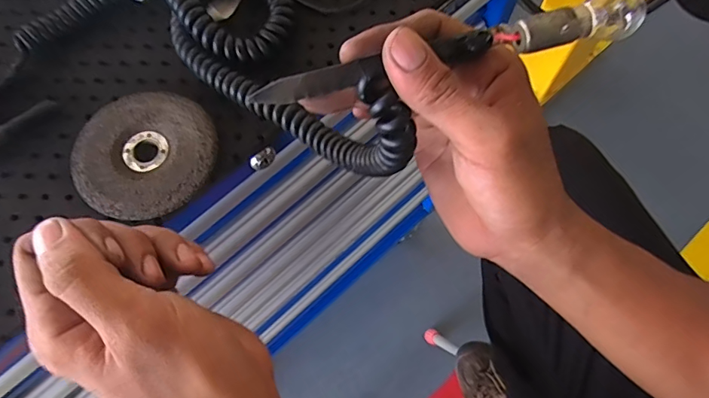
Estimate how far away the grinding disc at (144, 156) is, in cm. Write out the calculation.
Edges: (70, 155), (217, 155)
Real size across the line of sight ≈ 10.3 cm
Apparent size = 217 - 70 = 147 px
Focal length ≈ 470 px
Distance = focal length · real size / apparent size = 470 · 10.3 / 147 = 32.9 cm
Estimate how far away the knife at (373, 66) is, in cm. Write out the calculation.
Edges: (247, 102), (493, 40)
Real size across the line of sight ≈ 11.9 cm
Apparent size = √((493 - 247)² + (102 - 40)²) = 254 px
Distance = focal length · real size / apparent size = 470 · 11.9 / 254 = 22.0 cm
